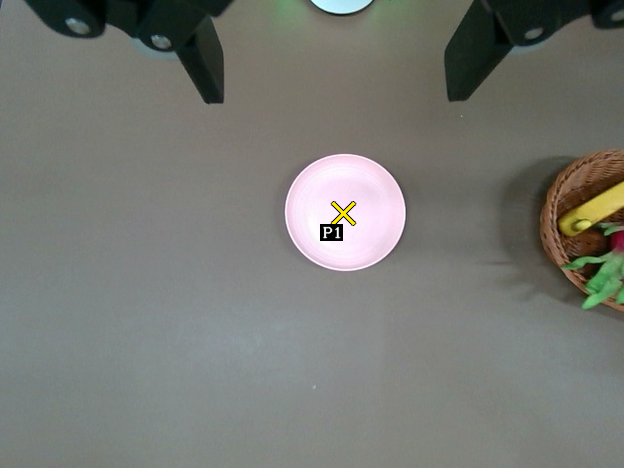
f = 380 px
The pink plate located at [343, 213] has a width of 19.9 cm.
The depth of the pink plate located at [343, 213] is 63.3 cm.
